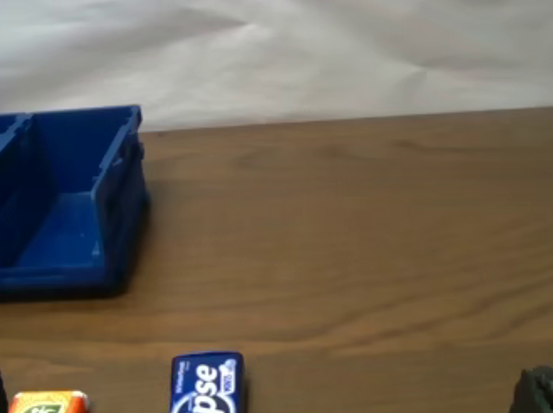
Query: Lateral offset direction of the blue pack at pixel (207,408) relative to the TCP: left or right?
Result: left
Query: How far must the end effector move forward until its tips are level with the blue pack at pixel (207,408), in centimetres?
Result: about 11.1cm
